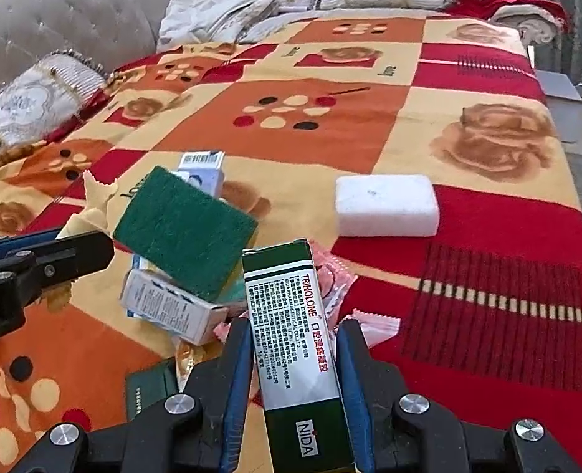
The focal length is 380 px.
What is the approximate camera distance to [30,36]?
985 millimetres

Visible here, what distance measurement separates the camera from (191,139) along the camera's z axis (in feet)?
1.767

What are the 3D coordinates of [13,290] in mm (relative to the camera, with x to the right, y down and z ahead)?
(-88, 17, 98)

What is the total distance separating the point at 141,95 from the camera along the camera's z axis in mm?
1020

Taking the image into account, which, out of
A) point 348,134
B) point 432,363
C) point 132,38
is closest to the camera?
point 432,363

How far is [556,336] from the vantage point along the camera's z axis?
0.729ft

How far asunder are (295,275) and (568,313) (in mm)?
240

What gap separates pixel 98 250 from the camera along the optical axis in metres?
0.164

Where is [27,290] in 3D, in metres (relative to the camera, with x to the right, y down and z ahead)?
(-0.094, 0.020, 0.113)

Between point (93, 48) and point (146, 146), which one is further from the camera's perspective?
point (93, 48)

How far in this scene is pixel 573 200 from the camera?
31.5 cm

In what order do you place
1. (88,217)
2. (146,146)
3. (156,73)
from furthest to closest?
(156,73), (146,146), (88,217)

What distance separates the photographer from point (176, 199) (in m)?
0.276

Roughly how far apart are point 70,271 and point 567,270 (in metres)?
0.345

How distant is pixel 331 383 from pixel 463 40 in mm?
872

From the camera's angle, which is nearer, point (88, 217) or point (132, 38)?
point (88, 217)

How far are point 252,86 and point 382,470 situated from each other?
2.244ft

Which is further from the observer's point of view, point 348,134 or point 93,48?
point 93,48

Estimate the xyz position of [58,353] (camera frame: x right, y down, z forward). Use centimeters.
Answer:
(-20.7, 10.4, 28.7)

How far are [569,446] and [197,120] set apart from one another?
24.48 inches

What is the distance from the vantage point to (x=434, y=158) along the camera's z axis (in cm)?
40.2

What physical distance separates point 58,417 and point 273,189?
303mm

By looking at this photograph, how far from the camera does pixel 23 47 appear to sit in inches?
38.19
